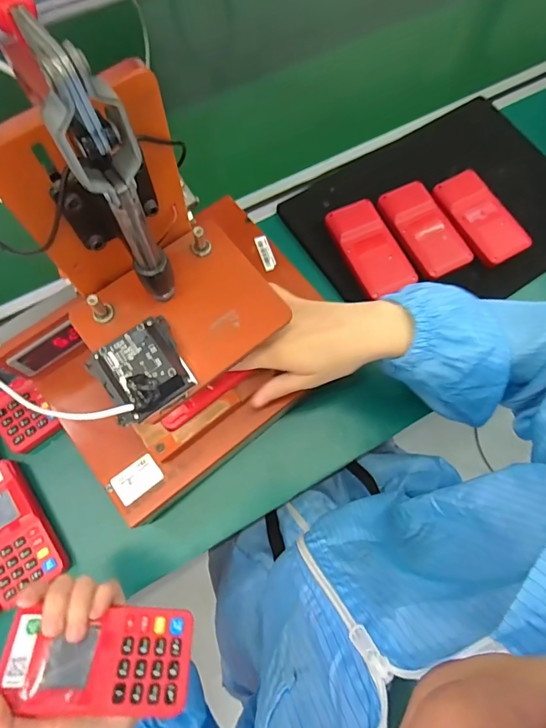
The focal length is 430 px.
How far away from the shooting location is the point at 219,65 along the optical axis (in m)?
0.86

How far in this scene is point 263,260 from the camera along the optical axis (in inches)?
17.66

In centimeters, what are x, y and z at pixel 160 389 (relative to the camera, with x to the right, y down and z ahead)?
(-7.4, 1.7, 28.4)

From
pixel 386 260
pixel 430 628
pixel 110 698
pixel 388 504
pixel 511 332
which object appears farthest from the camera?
pixel 386 260

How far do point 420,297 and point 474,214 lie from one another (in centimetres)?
22.8

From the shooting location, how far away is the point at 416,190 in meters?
0.52

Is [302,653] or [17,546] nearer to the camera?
[302,653]

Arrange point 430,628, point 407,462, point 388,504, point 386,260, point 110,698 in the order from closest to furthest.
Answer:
point 430,628
point 110,698
point 388,504
point 386,260
point 407,462

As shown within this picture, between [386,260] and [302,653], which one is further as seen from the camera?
[386,260]

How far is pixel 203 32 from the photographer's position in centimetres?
80.9

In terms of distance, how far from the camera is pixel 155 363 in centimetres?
28.8

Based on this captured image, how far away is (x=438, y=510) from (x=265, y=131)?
926mm

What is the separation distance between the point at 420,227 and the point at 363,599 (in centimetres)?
40.2

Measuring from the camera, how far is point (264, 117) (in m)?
0.96

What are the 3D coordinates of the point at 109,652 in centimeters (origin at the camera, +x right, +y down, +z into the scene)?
(-11.2, 19.7, 30.0)

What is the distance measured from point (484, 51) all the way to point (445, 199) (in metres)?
0.91

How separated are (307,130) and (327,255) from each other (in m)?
0.63

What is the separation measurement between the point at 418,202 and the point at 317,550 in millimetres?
406

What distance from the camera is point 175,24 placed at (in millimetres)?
776

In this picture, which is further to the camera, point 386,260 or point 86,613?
point 386,260

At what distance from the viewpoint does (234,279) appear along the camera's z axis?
0.33 metres

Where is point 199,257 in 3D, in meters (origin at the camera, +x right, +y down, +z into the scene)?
(-0.058, -0.084, 0.339)

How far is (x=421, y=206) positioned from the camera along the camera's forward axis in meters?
0.52
